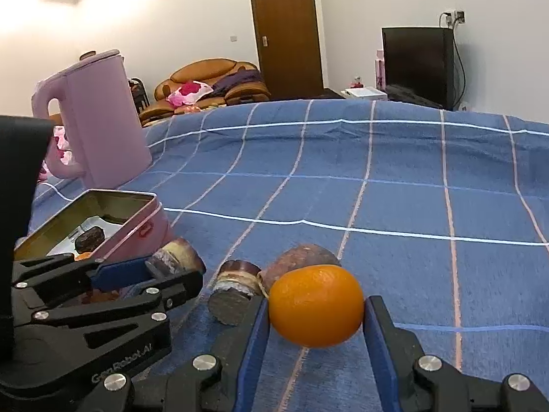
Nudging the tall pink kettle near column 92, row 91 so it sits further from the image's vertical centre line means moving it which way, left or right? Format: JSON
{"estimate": "left"}
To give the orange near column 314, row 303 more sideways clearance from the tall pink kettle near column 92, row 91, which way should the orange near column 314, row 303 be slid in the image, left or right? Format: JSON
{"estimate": "right"}
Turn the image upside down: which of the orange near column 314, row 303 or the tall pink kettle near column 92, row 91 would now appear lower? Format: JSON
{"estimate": "the tall pink kettle"}
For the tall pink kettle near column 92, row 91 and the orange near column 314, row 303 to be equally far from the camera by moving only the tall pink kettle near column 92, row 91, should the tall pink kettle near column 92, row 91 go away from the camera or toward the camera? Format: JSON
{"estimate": "toward the camera"}
